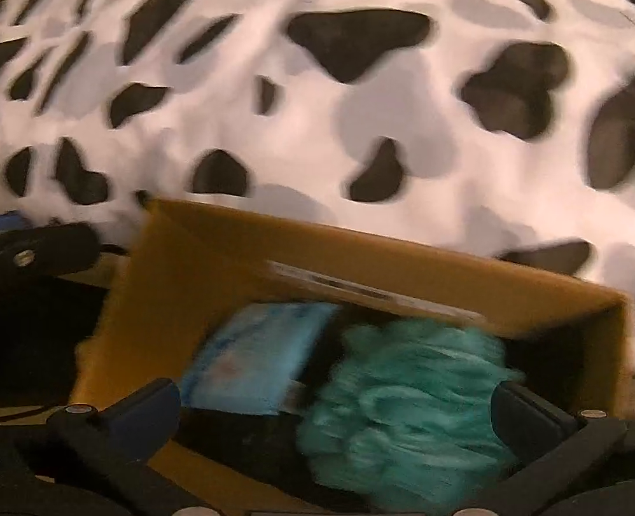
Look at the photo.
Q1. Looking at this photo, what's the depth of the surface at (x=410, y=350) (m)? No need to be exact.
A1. The surface at (x=410, y=350) sits about 0.23 meters away.

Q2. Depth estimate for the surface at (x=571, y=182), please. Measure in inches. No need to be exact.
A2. 9 inches.

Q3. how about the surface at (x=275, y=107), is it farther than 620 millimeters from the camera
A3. no

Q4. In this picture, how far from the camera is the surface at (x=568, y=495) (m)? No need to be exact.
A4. It's roughly 0.06 meters from the lens.

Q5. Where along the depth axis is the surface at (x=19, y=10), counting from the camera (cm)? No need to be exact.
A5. Depth: 49 centimeters.

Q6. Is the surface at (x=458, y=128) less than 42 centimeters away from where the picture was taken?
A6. yes

